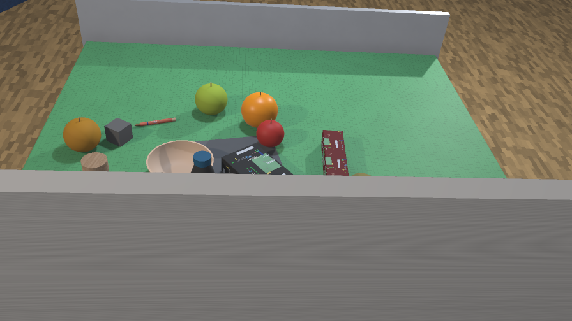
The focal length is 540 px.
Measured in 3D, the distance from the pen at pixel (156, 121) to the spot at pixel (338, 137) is 41.1 centimetres.
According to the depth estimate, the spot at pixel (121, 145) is 114.8 centimetres from the camera.
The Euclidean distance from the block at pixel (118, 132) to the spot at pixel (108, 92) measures 22.9 centimetres.
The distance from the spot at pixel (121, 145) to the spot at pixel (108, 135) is 3.3 centimetres.
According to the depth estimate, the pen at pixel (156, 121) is 121.6 centimetres from the camera.
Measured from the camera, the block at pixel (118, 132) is 112.3 centimetres away.
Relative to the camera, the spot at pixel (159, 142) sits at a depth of 117.0 centimetres.
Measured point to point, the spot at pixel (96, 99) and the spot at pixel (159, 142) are 23.3 centimetres apart.
